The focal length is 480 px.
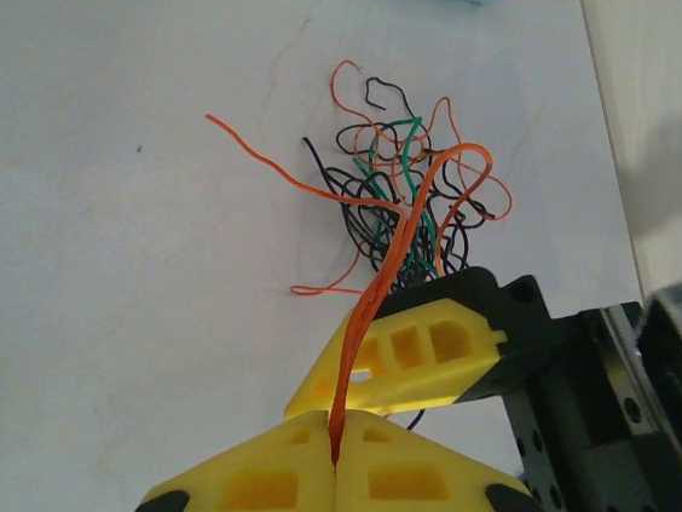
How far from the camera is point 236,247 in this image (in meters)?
0.275

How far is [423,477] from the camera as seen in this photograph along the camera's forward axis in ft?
0.235

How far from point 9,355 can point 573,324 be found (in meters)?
0.219

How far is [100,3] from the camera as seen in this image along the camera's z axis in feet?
0.794

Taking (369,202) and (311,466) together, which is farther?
(369,202)

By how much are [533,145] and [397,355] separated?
46.1 cm

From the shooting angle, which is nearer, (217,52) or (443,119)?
(217,52)

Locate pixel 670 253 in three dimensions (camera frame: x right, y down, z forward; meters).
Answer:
(0.455, -0.003, 0.662)

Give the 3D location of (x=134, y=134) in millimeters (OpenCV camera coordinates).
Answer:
(-108, -63, 245)

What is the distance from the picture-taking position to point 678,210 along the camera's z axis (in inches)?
25.45

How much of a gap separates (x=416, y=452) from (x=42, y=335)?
0.197 m

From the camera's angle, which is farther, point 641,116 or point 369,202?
point 641,116

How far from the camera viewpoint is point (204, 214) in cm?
26.5

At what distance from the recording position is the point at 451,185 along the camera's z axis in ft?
1.356

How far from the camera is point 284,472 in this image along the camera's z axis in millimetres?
71

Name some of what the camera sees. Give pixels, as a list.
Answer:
- doubled orange cable [389,254]

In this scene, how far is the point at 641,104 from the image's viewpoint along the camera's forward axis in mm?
657

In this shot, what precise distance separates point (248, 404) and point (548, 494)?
16.9cm
